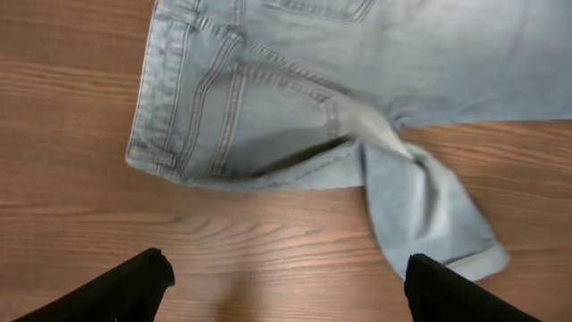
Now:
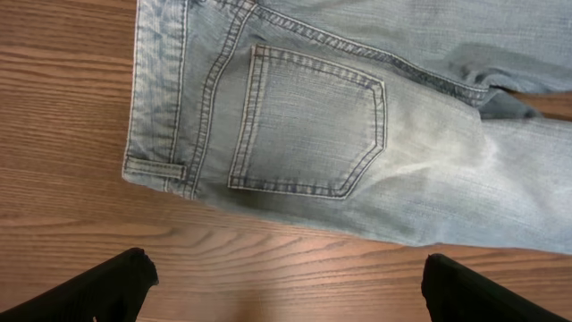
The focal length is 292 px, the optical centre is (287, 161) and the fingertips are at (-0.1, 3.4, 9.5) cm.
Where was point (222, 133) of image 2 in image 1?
[207, 131]
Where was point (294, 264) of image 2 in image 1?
[278, 248]
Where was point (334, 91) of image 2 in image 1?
[296, 103]
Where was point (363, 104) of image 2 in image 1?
[318, 114]
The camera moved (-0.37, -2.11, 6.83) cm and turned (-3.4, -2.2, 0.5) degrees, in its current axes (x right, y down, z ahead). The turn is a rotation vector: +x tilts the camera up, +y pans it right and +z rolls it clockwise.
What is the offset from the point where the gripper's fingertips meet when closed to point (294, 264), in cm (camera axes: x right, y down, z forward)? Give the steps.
Match in image 1: (278, 248)
Lens distortion: small
Corrected for the turn = (278, 248) rotated by (3.4, 2.2, -0.5) degrees = (290, 229)
Parallax in y = 229 - 264 = -35 px
Pixels from centre = 229 - 161 = 68 px
Depth = (focal length · move down - pixels from centre · move ahead) / parallax = (292 · (-2.11) - 68 · 6.83) / (-35) = (-616.12 - 464.44) / (-35) = -1080.56 / (-35) = 30.9 cm
Right of the camera = (x - centre x) · depth / focal length = (294 - 287) · 30.9 / 292 = 0.7 cm
Down from the camera = (y - centre y) · depth / focal length = (264 - 161) · 30.9 / 292 = 10.9 cm
Offset = (right, down, depth) - fingertips = (0.7, 10.9, 30.9) - (-0.1, 3.4, 9.5) = (0.8, 7.5, 21.4) cm
Is that point where the fingertips would close? no
